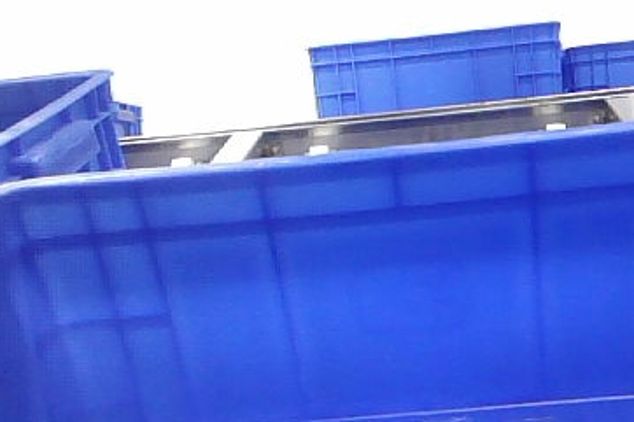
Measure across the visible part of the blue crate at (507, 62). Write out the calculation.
Actual span ≈ 42.6 cm
Opposite edges: (316, 82), (560, 57)
Apparent span = √((560 - 316)² + (82 - 57)²) = 245 px
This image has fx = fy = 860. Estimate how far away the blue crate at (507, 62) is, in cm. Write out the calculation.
Depth = focal length × actual span / apparent span = 860 × 42.6 / 245 = 149.5 cm
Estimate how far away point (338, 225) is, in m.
0.45
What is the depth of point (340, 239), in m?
0.46
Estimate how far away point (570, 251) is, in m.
0.46
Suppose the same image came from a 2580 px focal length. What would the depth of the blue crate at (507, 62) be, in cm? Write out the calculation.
Depth = focal length × actual span / apparent span = 2580 × 42.6 / 245 = 448.6 cm
